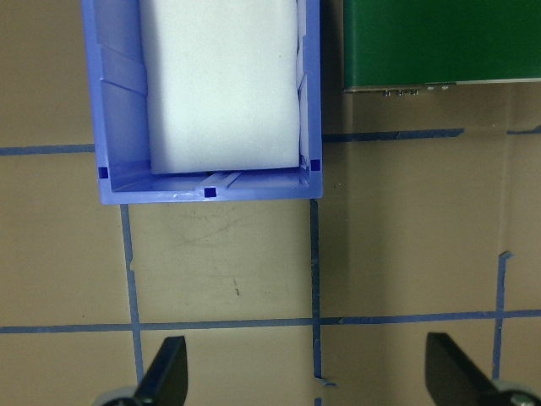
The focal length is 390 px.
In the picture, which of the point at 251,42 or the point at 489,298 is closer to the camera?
the point at 251,42

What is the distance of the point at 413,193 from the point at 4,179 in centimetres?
52.0

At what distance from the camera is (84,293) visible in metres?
0.524

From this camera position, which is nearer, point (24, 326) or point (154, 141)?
point (154, 141)

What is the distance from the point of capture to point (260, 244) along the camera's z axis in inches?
19.91

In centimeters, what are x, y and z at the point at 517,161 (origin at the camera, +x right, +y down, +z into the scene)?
(29.9, -5.2, 47.9)

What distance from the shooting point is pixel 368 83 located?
15.85 inches

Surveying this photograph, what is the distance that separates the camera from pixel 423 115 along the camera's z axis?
47.3 centimetres

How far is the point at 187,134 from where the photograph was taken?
0.452 meters

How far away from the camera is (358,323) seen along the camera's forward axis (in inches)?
20.47

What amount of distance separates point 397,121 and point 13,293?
550mm

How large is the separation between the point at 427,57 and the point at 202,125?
0.250 metres

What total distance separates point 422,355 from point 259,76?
16.43 inches

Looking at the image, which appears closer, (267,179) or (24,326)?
(267,179)

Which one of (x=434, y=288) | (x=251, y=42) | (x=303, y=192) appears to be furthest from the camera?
(x=434, y=288)

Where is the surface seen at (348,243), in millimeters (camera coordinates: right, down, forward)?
(96, 51, 502)

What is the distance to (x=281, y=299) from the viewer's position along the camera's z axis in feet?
1.697

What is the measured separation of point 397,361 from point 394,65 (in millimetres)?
379

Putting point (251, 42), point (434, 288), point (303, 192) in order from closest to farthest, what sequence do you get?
point (303, 192)
point (251, 42)
point (434, 288)

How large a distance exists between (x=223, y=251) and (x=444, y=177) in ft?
0.963

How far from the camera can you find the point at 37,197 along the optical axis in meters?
0.503

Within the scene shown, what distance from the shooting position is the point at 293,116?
44.7cm

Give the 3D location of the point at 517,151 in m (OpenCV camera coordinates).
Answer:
(0.298, -0.063, 0.477)
